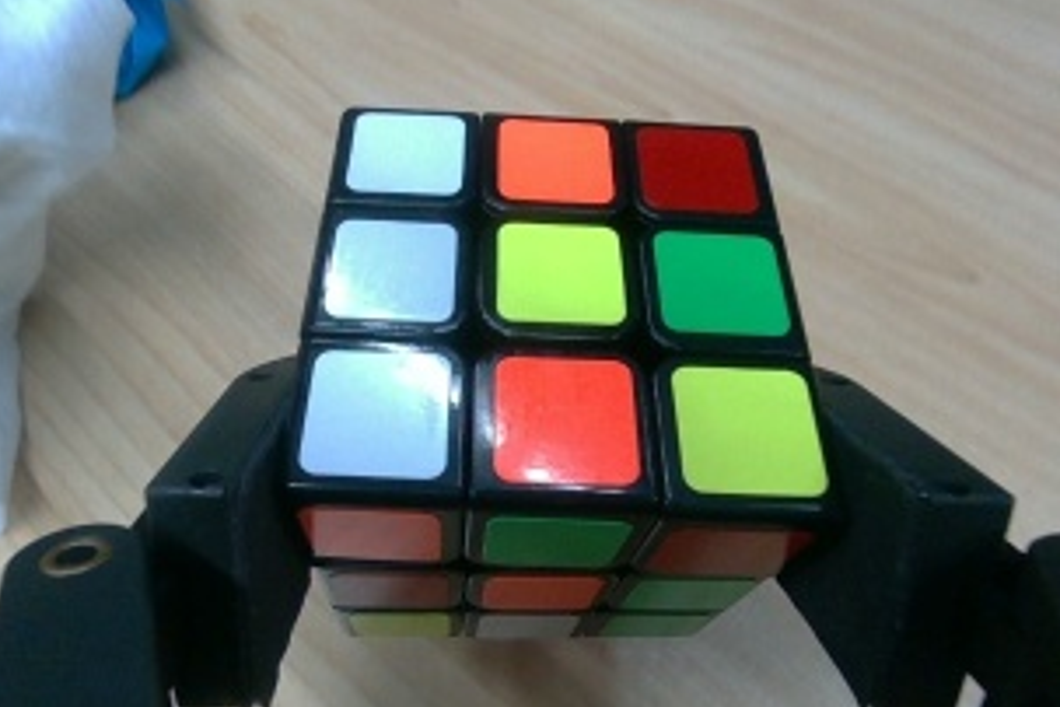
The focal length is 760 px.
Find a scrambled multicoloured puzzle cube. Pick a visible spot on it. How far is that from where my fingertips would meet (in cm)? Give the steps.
Where the fingertips would meet: at (520, 421), depth ≈ 11.2 cm
Scrambled multicoloured puzzle cube: at (561, 481), depth ≈ 6.7 cm
Forward = object depth - fingertip depth = 6.7 - 11.2 = -4.5 cm
Right of the fingertips ≈ 0.0 cm
Down from the fingertips ≈ 0.3 cm
Straight-line distance = √(forward² + right² + down²) = √((-4.5)² + 0.0² + 0.3²) = 4.5 cm
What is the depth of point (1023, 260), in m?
0.206
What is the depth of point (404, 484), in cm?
6.6
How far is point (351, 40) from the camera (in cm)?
26.3
